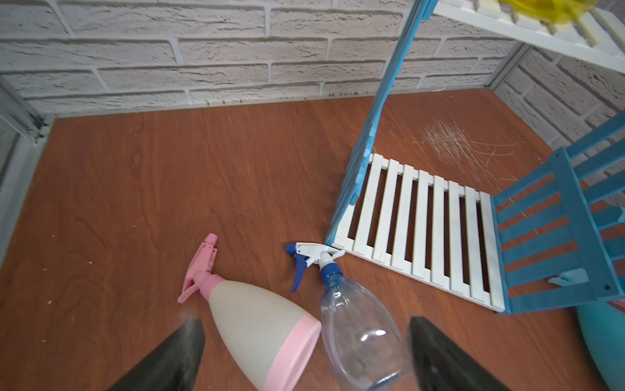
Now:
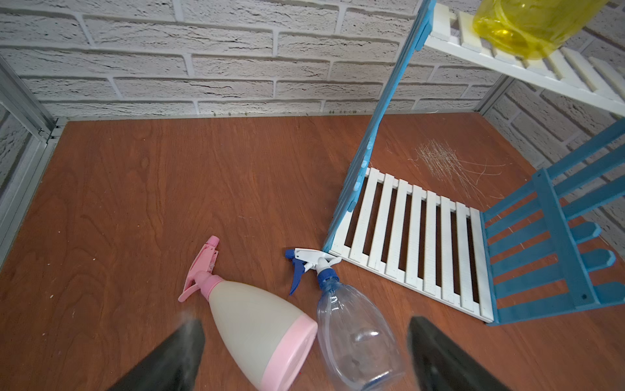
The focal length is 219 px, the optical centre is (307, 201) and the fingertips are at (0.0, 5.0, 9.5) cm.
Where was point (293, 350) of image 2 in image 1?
[297, 351]
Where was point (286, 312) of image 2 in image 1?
[288, 312]
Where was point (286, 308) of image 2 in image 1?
[289, 308]
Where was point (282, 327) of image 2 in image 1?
[285, 328]
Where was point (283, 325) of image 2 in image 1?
[286, 325]
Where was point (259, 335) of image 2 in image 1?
[260, 338]
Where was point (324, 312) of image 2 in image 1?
[328, 309]
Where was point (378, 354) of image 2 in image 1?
[384, 353]
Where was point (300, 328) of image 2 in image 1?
[303, 329]
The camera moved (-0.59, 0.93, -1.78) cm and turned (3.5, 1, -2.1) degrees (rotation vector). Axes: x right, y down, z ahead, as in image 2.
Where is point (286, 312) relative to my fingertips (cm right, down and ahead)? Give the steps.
In image 1: (288, 312)
Lens distortion: small
Without the rotation = (288, 312) rotated by (-3.5, -1, 2.1) degrees = (279, 329)
Shift in y = 329 - 312 = 17 px
Pixels from centre = 329 - 201 = 128 px
Depth = (focal length · move down - pixels from centre · move ahead) / shift = (219 · 0.93 - 128 · (-1.78)) / 17 = (203.67 - (-227.84)) / 17 = 431.51 / 17 = 25.4 cm
Right of the camera ≈ -2.5 cm
Down from the camera ≈ 12.0 cm
Offset = (right, down, depth) - fingertips = (-2.5, 12.0, 25.4) - (0.0, 5.0, 9.5) = (-2.5, 7.0, 15.9) cm
Would the fingertips close on that exact spot? no
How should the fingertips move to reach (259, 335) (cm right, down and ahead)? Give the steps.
In image 1: (260, 338)
Lens distortion: small
Without the rotation = (260, 338) rotated by (-3.5, -1, 2.1) degrees = (248, 356)
Shift in y = 356 - 335 = 21 px
Pixels from centre = 356 - 201 = 155 px
Depth = (focal length · move down - pixels from centre · move ahead) / shift = (219 · 0.93 - 155 · (-1.78)) / 21 = (203.67 - (-275.9)) / 21 = 479.57 / 21 = 22.8 cm
Right of the camera ≈ -5.0 cm
Down from the camera ≈ 12.9 cm
Offset = (right, down, depth) - fingertips = (-5.0, 12.9, 22.8) - (0.0, 5.0, 9.5) = (-5.0, 7.9, 13.3) cm
Would the fingertips close on that exact spot? no
